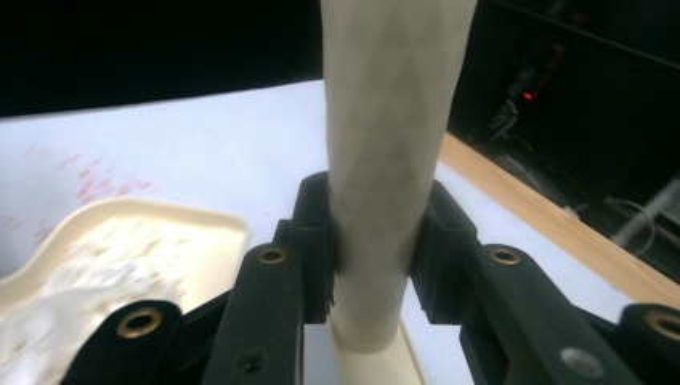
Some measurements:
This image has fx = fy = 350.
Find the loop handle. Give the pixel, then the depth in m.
This image doesn't seem to have a loop handle in it.
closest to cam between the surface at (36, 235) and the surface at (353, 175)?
The surface at (353, 175)
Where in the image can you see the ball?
This photo doesn't show any ball.
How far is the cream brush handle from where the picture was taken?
0.068 metres
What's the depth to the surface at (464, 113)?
1.444 metres
